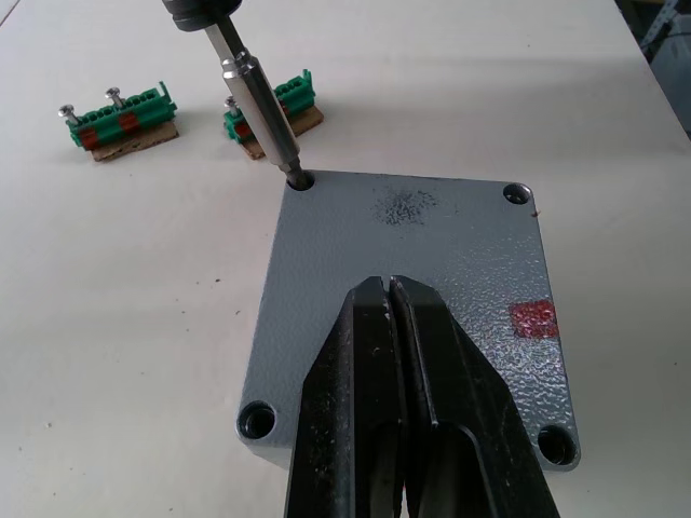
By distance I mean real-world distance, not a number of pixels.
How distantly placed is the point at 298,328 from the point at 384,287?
0.073 ft

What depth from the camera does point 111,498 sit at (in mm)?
131

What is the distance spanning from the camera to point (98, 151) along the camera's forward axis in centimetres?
20.4

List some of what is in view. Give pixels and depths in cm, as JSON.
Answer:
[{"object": "grey lid", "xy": [410, 248], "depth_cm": 11.2}]

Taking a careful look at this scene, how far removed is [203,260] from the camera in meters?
0.176

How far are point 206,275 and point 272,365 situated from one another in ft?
0.297

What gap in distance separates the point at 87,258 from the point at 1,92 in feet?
0.442

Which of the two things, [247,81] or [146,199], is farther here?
[146,199]

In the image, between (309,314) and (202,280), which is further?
(202,280)

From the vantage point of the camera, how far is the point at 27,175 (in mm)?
200

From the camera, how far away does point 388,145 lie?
21.0 cm

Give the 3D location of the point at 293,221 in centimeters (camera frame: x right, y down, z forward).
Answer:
(-1.5, -1.0, 11.6)

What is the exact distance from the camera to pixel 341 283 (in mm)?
103

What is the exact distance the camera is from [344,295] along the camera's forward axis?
0.330 ft

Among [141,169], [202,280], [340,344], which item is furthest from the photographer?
[141,169]

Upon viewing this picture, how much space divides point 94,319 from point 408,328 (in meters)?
0.136

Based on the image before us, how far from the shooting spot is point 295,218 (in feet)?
0.382

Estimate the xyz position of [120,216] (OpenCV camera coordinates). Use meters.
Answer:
(-0.101, -0.019, 0.188)
